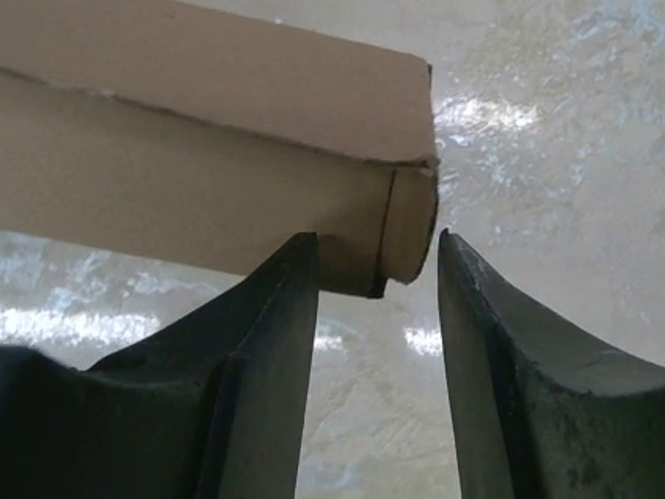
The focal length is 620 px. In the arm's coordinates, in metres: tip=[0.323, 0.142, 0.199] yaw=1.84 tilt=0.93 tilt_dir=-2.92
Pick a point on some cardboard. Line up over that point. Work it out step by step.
Cardboard: pixel (41, 102)
Going straight down, the gripper lands at: (373, 245)
Gap right in the picture ≈ -0.076 m
Gap up in the picture ≈ 0.033 m
Picture right, in the arm's axes = (cos(yaw), sin(yaw)) = (cos(1.84), sin(1.84)) = (-0.266, 0.964)
Picture up, in the arm's axes = (-sin(yaw), cos(yaw)) = (-0.964, -0.266)
Move = gap right × picture right + gap up × picture up = -0.076 × (-0.266, 0.964) + 0.033 × (-0.964, -0.266) = (-0.012, -0.082) m
Target = tip + move = (0.323, 0.142) + (-0.012, -0.082) = (0.311, 0.060) m
Distance to move = √((-0.012)² + (-0.082)²) = 0.083 m
Lined up already (within 0.02 m)? 0.083 ≥ 0.02, so no
